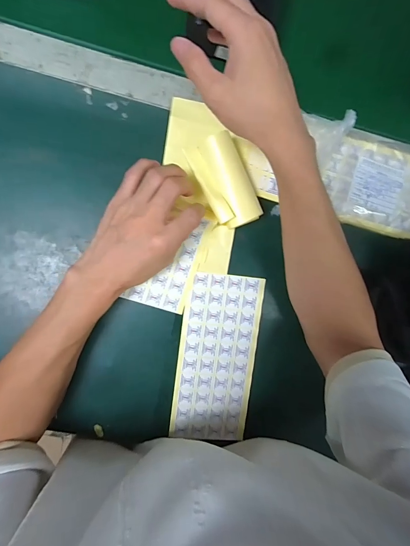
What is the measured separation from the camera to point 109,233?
28.9 centimetres

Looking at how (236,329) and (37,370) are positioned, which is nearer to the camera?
(37,370)

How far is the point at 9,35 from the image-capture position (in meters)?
0.321

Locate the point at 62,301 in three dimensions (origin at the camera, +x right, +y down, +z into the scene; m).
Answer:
(-0.140, 0.028, 0.296)

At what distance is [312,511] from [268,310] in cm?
19.9

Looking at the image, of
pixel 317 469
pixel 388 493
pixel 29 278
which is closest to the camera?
pixel 388 493

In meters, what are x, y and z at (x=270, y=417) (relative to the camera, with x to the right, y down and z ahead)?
(0.079, 0.176, 0.368)

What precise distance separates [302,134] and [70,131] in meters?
0.247

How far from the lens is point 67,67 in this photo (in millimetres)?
330

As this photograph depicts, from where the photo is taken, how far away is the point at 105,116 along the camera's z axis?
34.0 cm

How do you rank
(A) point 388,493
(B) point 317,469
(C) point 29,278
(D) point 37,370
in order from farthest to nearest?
(C) point 29,278, (D) point 37,370, (B) point 317,469, (A) point 388,493

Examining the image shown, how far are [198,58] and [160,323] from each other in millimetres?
266

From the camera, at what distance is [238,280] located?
0.372 meters

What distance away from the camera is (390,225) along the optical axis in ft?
1.219

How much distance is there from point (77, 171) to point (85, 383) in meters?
0.247

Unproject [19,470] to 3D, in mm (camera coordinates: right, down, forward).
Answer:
(-174, 185, 284)

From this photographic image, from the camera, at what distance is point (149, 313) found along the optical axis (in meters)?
0.363

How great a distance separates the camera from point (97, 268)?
29.1 cm

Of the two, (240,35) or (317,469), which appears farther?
(317,469)

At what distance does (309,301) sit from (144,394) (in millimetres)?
227

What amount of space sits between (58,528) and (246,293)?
27.5cm

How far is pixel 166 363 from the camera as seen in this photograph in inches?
14.63

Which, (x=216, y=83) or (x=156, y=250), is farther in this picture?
(x=156, y=250)
